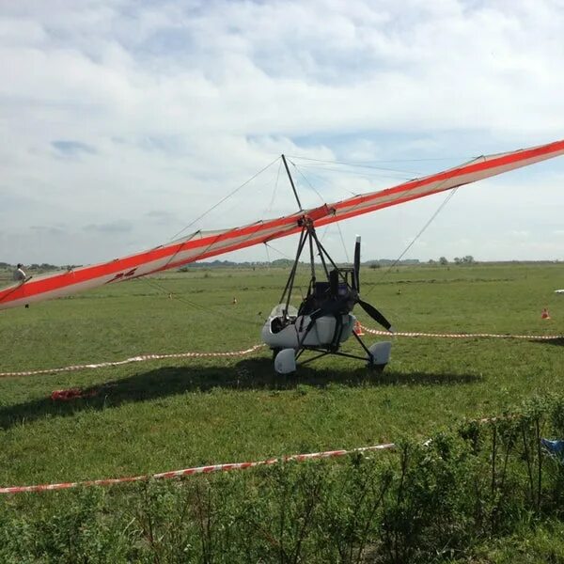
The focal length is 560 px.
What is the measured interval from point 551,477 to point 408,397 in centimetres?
461

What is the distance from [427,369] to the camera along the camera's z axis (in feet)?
41.2

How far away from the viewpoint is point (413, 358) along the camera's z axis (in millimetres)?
14289

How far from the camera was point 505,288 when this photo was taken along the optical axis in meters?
46.2

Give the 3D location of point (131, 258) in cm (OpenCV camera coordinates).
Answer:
(-283, -45, 1054)

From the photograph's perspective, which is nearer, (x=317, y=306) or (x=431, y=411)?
(x=431, y=411)

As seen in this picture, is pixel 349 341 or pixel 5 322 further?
pixel 5 322

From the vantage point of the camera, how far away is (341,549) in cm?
433

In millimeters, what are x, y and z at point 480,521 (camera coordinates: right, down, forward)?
(1715, 2064, 4855)

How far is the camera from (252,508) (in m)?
4.12

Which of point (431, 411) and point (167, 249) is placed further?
point (167, 249)

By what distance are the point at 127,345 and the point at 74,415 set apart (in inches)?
397

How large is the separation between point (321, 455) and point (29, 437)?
4886mm

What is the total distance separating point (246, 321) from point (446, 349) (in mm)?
11656

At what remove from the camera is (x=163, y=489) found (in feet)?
13.7

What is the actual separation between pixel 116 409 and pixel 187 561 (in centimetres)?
661

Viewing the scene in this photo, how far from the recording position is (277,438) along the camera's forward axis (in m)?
8.04

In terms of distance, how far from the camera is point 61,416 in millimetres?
9992

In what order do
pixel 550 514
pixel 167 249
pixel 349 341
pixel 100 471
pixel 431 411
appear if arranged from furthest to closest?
pixel 349 341, pixel 167 249, pixel 431 411, pixel 100 471, pixel 550 514

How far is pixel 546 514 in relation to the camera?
5.08 metres

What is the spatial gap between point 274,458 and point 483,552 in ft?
10.1

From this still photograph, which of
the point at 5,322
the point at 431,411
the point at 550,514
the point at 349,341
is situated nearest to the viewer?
the point at 550,514

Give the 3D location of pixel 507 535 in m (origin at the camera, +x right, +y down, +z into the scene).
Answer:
(1.93, 2.17, 4.82)
